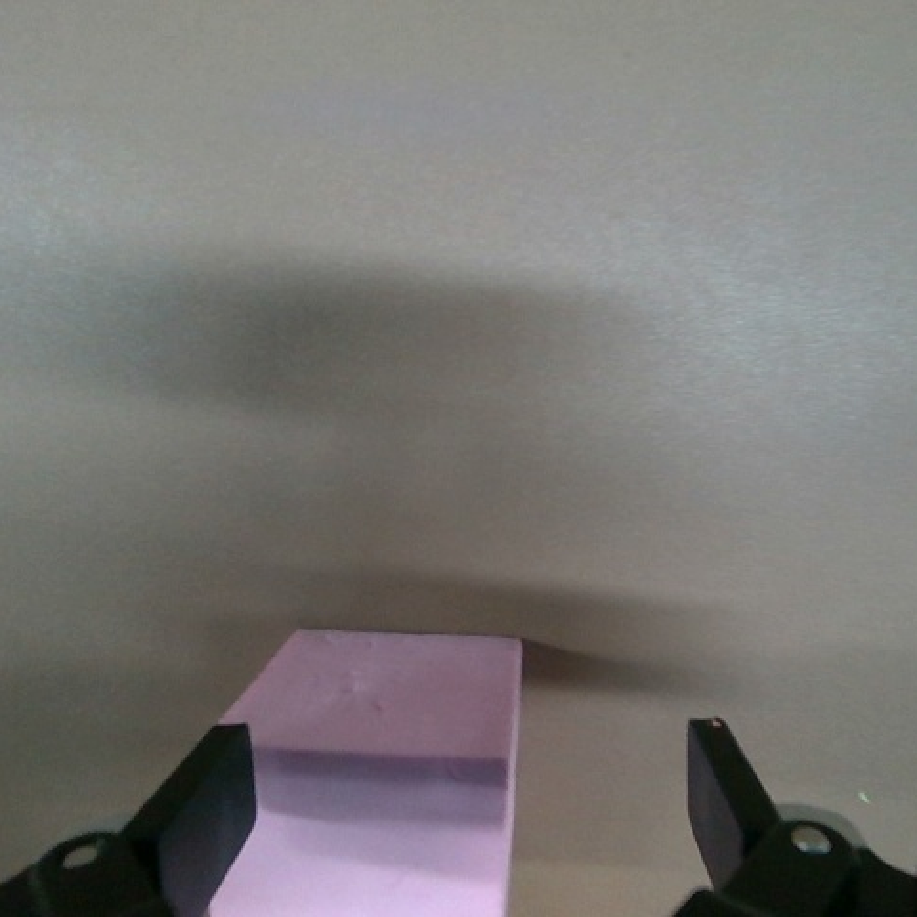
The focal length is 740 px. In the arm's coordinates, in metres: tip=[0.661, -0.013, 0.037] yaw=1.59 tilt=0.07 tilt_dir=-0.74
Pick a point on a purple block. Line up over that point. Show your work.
Purple block: at (383, 730)
Where the gripper would land: (471, 730)
Gap right in the picture ≈ -0.018 m
Gap up in the picture ≈ 0.003 m
Picture right, in the arm's axes = (cos(yaw), sin(yaw)) = (cos(1.59), sin(1.59)) = (-0.019, 1.000)
Picture up, in the arm's axes = (-sin(yaw), cos(yaw)) = (-1.000, -0.019)
Move = gap right × picture right + gap up × picture up = -0.018 × (-0.019, 1.000) + 0.003 × (-1.000, -0.019) = (-0.003, -0.018) m
Target = tip + move = (0.661, -0.013) + (-0.003, -0.018) = (0.658, -0.031) m
Length of the move = √((-0.003)² + (-0.018)²) = 0.018 m
Lined up to begin with (within 0.02 m)? 0.018 < 0.02, so yes
